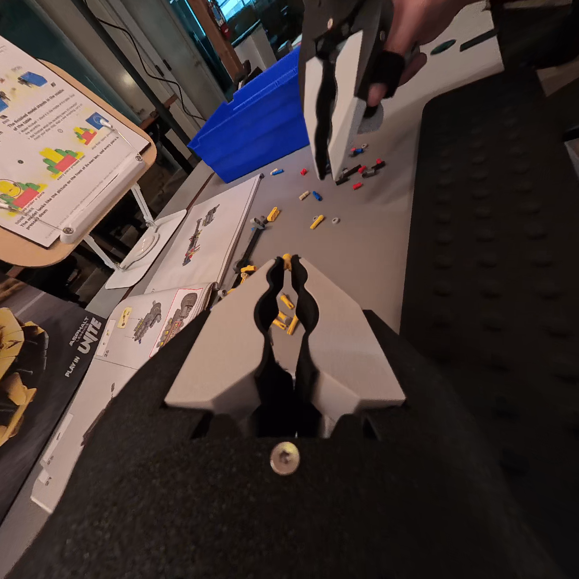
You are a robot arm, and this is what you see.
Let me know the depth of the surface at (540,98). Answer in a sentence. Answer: The depth of the surface at (540,98) is 20.9 centimetres.
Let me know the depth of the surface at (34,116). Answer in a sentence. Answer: The depth of the surface at (34,116) is 40.4 centimetres.
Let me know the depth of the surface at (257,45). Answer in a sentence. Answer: The depth of the surface at (257,45) is 410.2 centimetres.
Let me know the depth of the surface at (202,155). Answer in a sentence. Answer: The depth of the surface at (202,155) is 49.8 centimetres.
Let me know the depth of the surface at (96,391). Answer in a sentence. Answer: The depth of the surface at (96,391) is 32.5 centimetres.
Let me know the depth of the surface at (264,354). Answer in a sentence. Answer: The depth of the surface at (264,354) is 7.7 centimetres.
